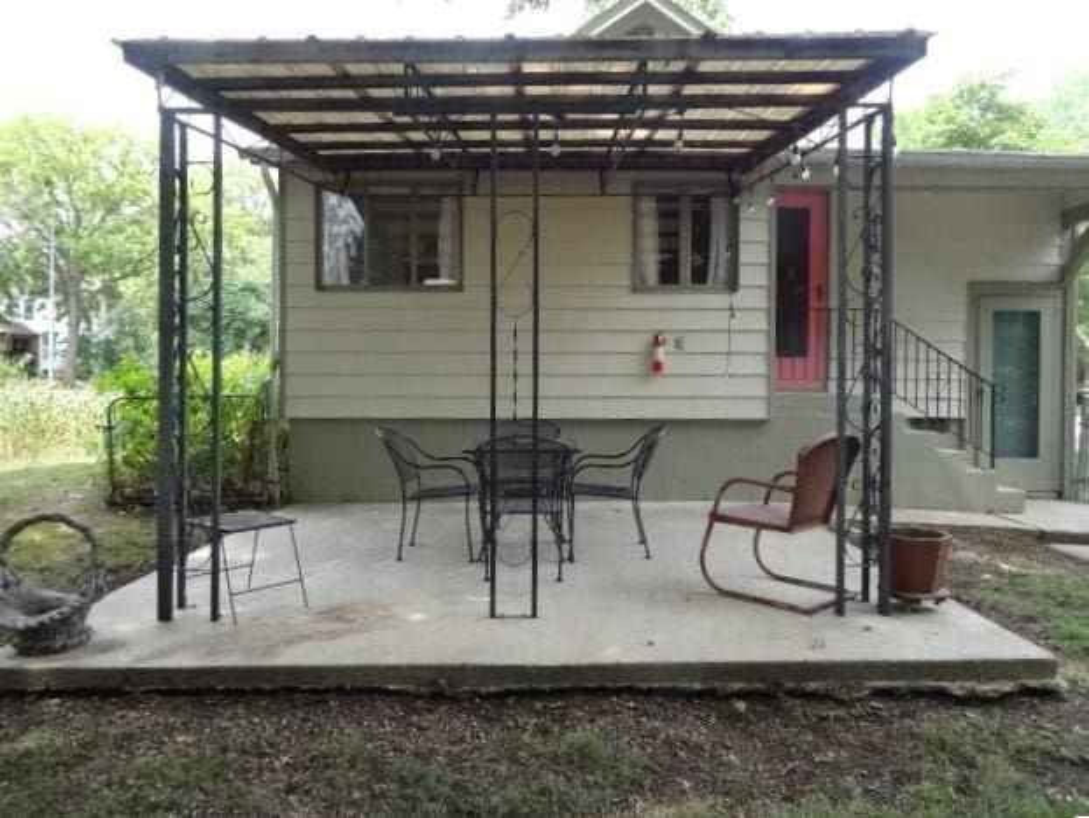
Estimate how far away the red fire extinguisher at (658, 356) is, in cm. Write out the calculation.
Edge pixels: (658, 332), (657, 375)
Real size ≈ 35.3 cm
Apparent size = √((658 - 657)² + (375 - 332)²) = 43 px
Focal length ≈ 810 px
Distance from the camera = focal length × real size / apparent size = 810 × 35.3 / 43 = 665.0 cm
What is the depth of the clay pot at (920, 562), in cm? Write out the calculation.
Edge pixels: (920, 526), (920, 599)
Real size ≈ 32.9 cm
Apparent size = 599 - 526 = 73 px
Distance from the camera = focal length × real size / apparent size = 810 × 32.9 / 73 = 365.1 cm
